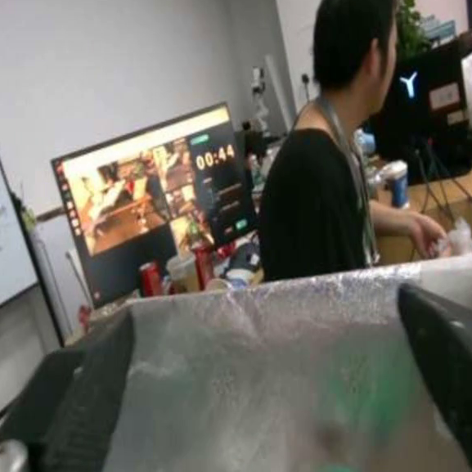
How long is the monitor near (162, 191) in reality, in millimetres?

around 599 millimetres

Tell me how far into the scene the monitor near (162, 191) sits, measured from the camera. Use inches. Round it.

around 51 inches

